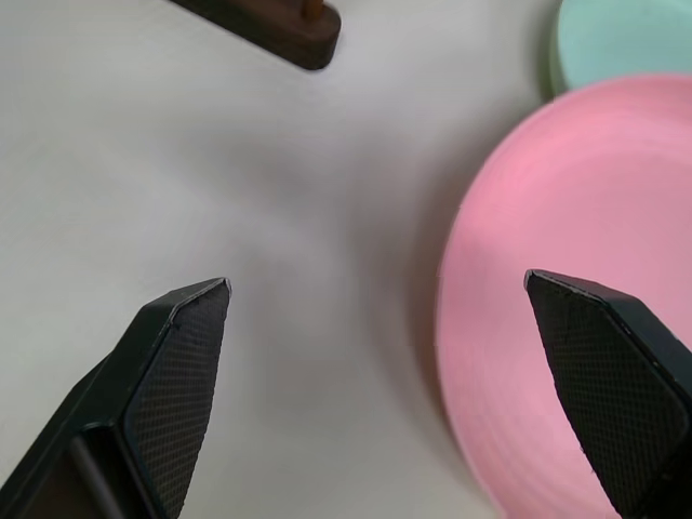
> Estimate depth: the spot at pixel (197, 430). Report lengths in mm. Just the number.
79
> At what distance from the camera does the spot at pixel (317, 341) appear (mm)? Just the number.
161
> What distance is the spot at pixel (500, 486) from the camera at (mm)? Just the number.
151
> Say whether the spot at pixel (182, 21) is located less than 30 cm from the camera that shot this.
yes
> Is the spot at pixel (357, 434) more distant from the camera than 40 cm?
no
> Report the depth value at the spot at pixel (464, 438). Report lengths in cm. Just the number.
15.1
